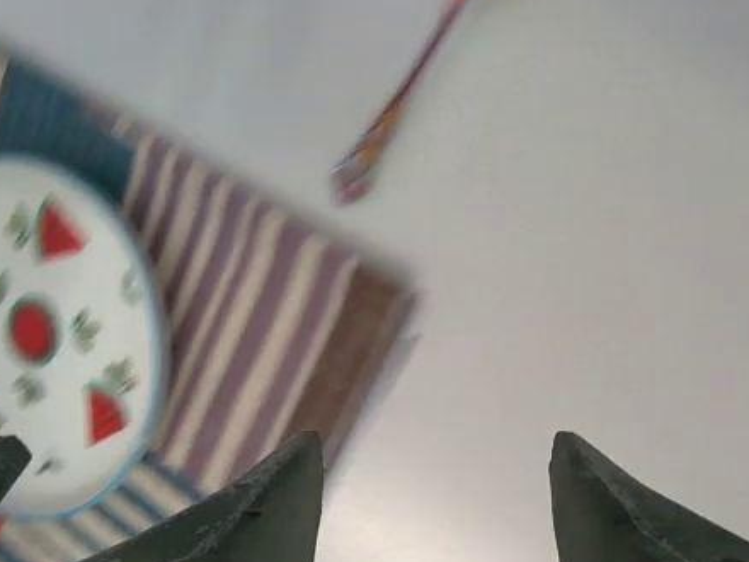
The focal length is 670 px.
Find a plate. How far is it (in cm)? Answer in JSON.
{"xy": [31, 324], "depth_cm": 38.4}
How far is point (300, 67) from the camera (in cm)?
32.5
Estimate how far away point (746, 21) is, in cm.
26.5
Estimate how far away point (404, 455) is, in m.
0.330
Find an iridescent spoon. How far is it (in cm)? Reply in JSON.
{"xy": [353, 179], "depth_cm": 32.1}
